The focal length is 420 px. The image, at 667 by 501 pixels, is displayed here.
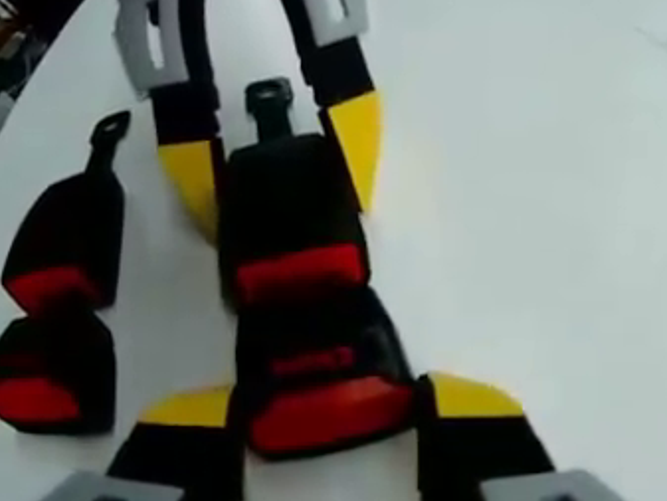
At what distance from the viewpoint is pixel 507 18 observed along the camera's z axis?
0.277 meters

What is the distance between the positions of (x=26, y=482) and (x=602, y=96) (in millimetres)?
360

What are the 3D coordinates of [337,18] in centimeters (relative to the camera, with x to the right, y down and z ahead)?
(0.2, -8.4, 13.6)

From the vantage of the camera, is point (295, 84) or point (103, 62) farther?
point (103, 62)

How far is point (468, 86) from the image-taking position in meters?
0.224

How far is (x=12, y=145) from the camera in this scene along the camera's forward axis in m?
0.258

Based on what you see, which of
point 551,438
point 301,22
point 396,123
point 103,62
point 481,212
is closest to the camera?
point 551,438

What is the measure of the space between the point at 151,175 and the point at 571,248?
20.8cm

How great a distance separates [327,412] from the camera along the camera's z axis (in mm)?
104

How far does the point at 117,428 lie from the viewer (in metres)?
0.130

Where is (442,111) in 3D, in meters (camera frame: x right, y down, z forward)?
(0.060, -0.074, 0.213)

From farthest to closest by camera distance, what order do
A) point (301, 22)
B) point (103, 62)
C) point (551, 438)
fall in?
point (103, 62)
point (301, 22)
point (551, 438)

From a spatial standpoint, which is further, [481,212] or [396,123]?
[396,123]

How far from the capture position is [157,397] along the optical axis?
0.450 ft

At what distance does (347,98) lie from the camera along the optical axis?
147 millimetres

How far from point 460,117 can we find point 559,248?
9.1 centimetres

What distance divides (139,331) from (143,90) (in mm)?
94

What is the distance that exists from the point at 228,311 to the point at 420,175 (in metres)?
0.103

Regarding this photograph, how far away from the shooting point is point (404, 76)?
0.773ft

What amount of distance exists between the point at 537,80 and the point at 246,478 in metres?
0.258

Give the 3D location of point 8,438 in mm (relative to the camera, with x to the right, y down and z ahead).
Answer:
(-135, 87, 125)

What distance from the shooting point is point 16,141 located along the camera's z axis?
25.9cm

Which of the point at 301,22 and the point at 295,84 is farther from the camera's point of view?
the point at 295,84
